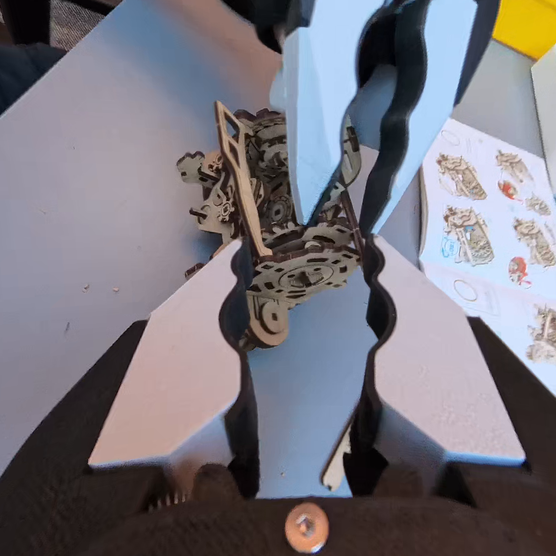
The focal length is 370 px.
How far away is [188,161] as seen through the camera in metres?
0.178

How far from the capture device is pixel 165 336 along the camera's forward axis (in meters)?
0.091

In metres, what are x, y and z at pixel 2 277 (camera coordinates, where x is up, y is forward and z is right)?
(0.001, 0.179, -0.122)

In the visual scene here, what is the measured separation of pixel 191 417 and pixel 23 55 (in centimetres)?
43.7

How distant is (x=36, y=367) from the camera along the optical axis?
0.169 meters

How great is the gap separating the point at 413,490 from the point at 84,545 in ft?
0.158

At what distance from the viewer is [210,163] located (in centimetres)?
17.9

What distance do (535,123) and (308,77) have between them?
359 millimetres

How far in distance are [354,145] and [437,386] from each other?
0.133m

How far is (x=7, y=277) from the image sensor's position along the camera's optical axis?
0.588ft

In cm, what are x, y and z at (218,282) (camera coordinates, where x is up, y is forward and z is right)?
(-0.1, 10.8, -1.6)

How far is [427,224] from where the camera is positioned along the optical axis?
249mm

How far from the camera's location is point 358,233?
0.150m

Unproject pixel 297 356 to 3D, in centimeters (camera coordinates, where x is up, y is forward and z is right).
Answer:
(-4.2, 20.0, 1.2)

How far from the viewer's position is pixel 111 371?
0.272 feet

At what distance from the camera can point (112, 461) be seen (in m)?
0.066

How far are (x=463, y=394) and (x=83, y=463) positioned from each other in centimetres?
7.0
